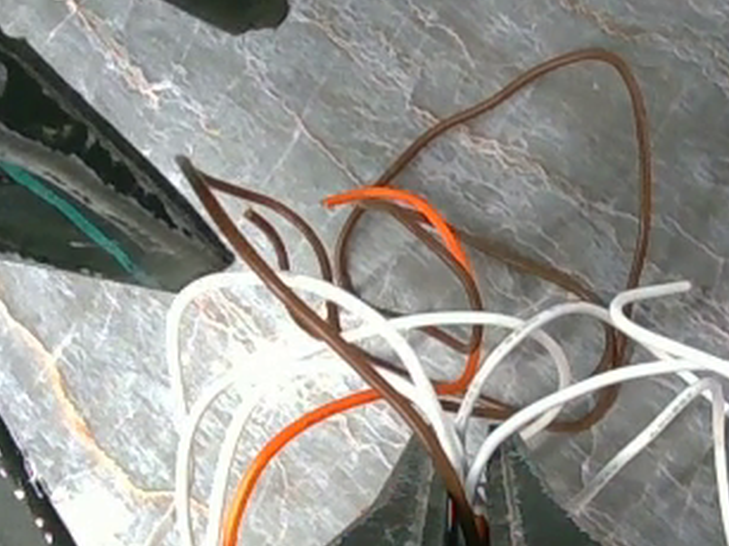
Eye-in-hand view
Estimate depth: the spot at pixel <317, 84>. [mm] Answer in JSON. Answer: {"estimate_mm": 195}
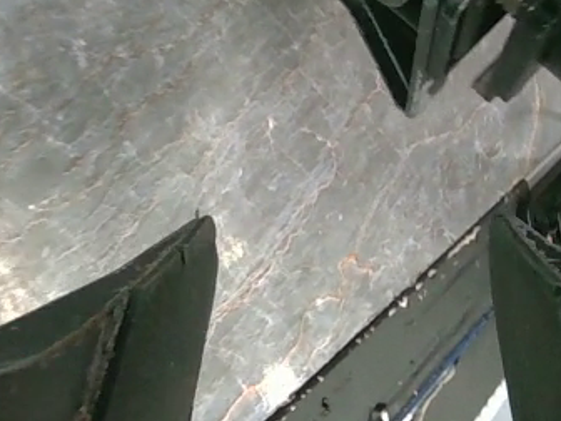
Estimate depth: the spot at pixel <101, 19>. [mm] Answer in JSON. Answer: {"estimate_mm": 242}
